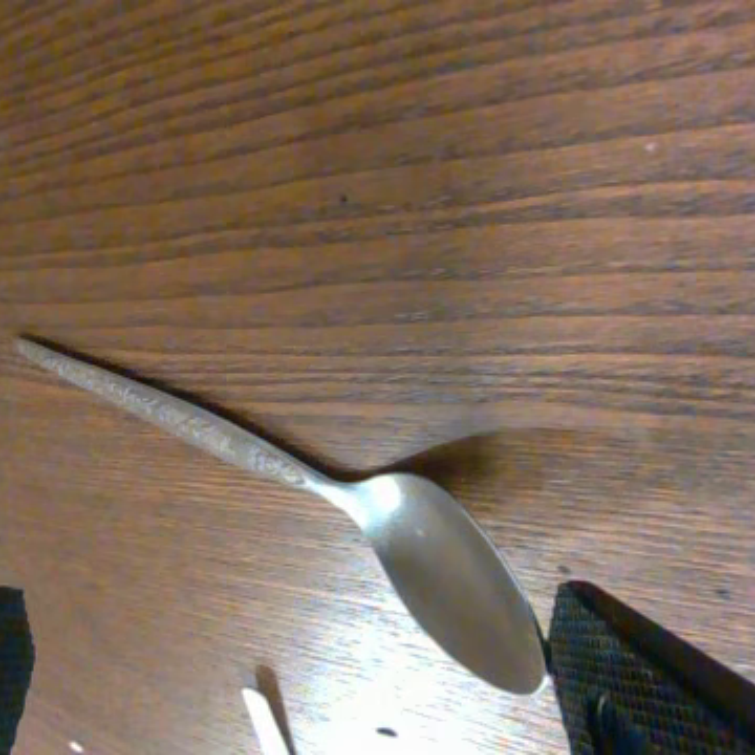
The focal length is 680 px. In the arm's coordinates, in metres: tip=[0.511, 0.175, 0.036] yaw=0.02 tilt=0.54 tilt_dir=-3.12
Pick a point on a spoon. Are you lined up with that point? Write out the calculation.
Spoon: at (445, 567)
Where the gripper would land: (396, 489)
Error right in the picture ≈ 0.012 m
Error up in the picture ≈ -0.009 m
Picture right, in the arm's axes = (cos(yaw), sin(yaw)) = (cos(0.02), sin(0.02)) = (1.000, 0.020)
Picture up, in the arm's axes = (-sin(yaw), cos(yaw)) = (-0.020, 1.000)
Move = error right × picture right + error up × picture up = 0.012 × (1.000, 0.020) + (-0.009) × (-0.020, 1.000) = (0.012, -0.009) m
Target = tip + move = (0.511, 0.175) + (0.012, -0.009) = (0.523, 0.166) m
Distance to move = √(0.012² + (-0.009)²) = 0.015 m
Lined up (within 0.02 m)? 0.015 < 0.02, so yes
